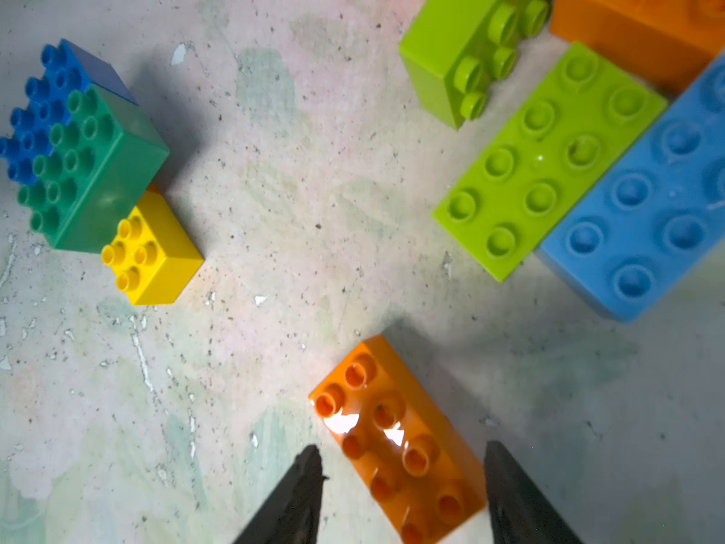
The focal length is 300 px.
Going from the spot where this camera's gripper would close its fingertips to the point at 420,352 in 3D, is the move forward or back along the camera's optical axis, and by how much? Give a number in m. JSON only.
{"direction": "forward", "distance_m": 0.029}

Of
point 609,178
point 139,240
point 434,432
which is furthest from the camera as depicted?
point 139,240

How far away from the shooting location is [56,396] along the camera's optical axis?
22.4 cm

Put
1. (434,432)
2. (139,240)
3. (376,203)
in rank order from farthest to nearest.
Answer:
1. (139,240)
2. (376,203)
3. (434,432)

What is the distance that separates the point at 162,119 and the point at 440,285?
0.609 ft

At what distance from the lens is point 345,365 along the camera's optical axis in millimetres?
113

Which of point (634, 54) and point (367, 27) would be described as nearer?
point (634, 54)

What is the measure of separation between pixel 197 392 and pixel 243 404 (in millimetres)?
31

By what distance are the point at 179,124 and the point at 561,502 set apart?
0.807ft

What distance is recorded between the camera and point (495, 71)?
0.104 metres

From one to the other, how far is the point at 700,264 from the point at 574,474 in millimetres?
75

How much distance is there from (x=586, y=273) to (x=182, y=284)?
7.30 inches

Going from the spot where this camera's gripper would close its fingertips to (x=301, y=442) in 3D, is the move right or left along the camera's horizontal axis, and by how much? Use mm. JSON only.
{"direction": "left", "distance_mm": 38}

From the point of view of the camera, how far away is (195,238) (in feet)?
0.583

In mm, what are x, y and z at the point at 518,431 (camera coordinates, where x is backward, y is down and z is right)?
(-104, 54, 57)

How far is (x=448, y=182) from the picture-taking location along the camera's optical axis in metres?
0.120

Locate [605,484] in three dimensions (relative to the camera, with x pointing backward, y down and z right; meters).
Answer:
(-0.092, 0.066, 0.081)

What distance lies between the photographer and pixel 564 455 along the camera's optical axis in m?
0.097

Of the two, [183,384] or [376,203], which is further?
[183,384]

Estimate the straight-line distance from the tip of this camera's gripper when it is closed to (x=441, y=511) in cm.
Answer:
2.5

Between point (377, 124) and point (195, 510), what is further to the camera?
point (195, 510)

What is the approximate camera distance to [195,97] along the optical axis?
7.24 inches

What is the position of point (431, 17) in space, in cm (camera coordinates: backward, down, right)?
(-9.3, -7.2, 2.2)

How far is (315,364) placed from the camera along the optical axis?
0.465ft

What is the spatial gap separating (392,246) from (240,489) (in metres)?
0.134

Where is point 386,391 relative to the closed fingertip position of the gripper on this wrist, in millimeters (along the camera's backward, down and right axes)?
(-16, -13, -2)

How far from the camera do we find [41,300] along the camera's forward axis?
23.6 centimetres
